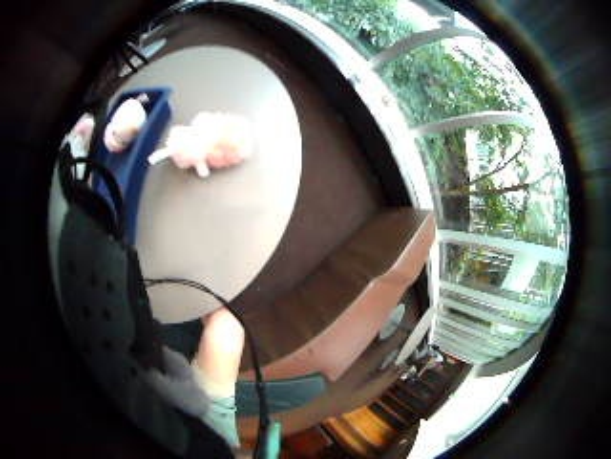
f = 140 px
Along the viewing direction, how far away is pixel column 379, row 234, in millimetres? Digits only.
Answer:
905
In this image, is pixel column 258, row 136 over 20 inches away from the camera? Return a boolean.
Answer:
false
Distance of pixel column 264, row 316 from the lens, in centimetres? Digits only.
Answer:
74.5
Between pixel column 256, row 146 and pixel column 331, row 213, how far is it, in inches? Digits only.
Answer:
28.5
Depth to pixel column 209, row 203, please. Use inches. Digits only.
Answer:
11.5
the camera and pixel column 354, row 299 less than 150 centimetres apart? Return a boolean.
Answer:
true
